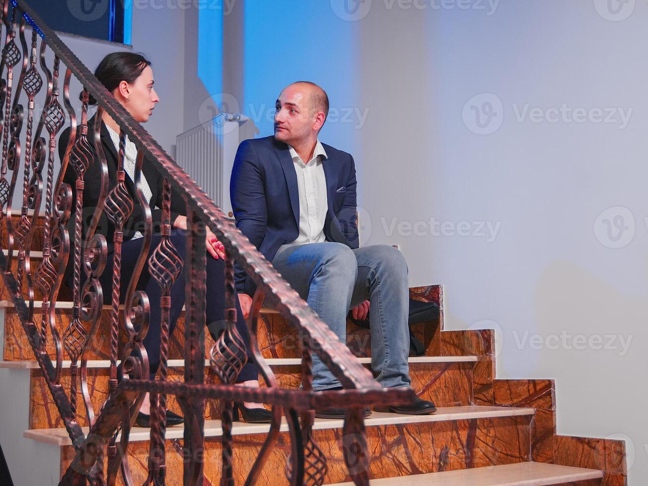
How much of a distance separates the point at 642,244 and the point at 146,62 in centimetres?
171

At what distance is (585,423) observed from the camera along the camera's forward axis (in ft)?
7.90

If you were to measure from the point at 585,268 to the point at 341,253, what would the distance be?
85cm

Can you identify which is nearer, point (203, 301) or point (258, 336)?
point (203, 301)

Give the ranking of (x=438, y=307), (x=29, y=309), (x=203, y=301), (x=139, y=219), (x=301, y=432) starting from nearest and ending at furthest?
(x=301, y=432) < (x=203, y=301) < (x=29, y=309) < (x=139, y=219) < (x=438, y=307)

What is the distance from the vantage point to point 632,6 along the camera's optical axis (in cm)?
245

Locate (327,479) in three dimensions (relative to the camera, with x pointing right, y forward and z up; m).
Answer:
(0.01, 1.98, -0.64)

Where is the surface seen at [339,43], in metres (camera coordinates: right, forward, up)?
(0.08, 3.77, 1.03)

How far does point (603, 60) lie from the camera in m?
2.52

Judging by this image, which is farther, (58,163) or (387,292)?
(58,163)

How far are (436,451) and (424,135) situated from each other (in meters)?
1.52

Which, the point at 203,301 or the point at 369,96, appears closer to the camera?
the point at 203,301

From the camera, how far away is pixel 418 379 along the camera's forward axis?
8.39ft

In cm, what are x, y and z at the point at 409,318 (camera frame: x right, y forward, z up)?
(34, 286, -29)

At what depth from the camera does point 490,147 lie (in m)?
2.93

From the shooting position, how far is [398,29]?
3.44 metres

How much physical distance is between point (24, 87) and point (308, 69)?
2073mm

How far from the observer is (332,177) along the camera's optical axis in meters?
2.76

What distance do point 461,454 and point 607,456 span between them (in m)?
0.45

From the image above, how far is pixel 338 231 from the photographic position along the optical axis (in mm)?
2723

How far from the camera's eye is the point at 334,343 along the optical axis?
1.02 m

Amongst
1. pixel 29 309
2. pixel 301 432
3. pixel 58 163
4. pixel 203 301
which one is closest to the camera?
pixel 301 432

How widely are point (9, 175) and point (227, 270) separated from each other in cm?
350
